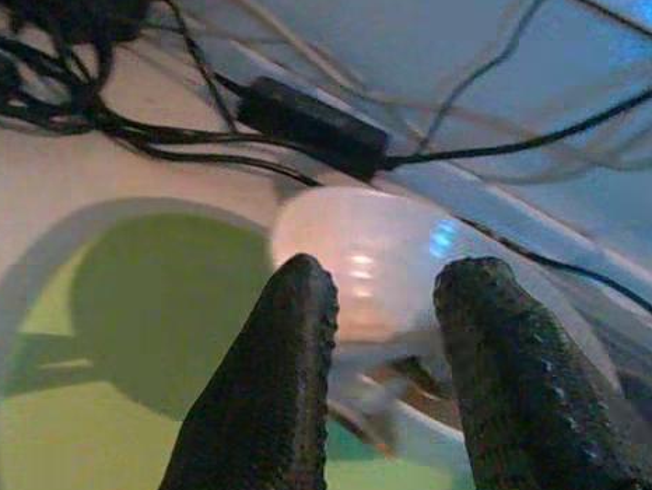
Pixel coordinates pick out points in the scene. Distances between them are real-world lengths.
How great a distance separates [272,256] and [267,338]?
141mm

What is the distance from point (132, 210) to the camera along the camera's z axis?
320 millimetres

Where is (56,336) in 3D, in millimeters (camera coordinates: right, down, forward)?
(-102, 35, 215)

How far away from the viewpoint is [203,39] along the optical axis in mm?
520

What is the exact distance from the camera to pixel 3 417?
0.180 metres

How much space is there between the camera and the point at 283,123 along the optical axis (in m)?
0.473

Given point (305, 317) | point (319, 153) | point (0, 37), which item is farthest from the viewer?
point (319, 153)

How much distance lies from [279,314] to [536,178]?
1.438ft

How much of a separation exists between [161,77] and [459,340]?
0.452m

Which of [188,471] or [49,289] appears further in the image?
[49,289]

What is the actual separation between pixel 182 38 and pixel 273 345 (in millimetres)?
502

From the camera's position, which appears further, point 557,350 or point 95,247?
point 95,247

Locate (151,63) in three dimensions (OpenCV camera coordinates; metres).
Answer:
(-0.151, -0.157, 0.493)

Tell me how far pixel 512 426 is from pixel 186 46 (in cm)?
51.7

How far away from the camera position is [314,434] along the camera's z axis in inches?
2.60

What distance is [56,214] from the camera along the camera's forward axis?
29.1cm

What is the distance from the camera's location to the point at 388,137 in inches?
19.35

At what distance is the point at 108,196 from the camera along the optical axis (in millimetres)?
322

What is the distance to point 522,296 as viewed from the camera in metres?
0.082

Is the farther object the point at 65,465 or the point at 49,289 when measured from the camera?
the point at 49,289

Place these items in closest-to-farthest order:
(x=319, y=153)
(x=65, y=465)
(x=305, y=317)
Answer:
(x=305, y=317)
(x=65, y=465)
(x=319, y=153)

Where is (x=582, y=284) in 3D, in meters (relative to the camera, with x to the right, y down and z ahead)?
(0.220, 0.035, 0.477)

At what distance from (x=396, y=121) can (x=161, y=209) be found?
0.237 m
